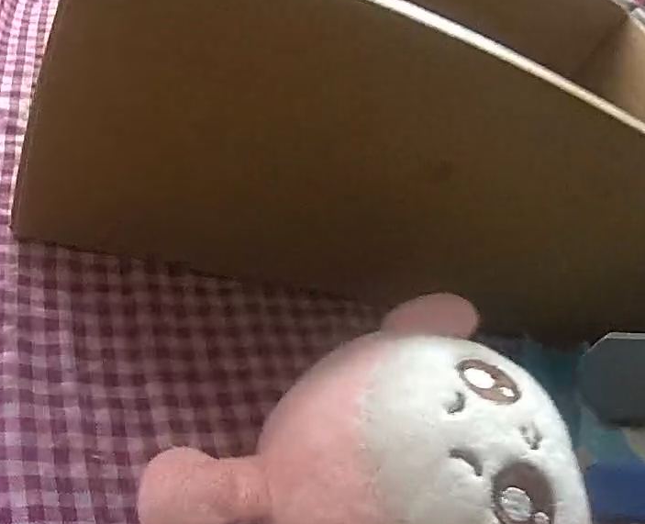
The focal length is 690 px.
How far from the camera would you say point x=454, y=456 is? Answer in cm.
Somewhere near 13.8 cm.
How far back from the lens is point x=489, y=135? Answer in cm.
21.8 cm or so.
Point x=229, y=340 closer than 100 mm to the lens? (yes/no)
no
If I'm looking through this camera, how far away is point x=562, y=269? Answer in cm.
About 27.2 cm.
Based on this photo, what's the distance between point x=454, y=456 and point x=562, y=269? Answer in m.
Around 0.156 m, point to point.
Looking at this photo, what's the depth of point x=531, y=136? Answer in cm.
The depth is 22.0 cm.
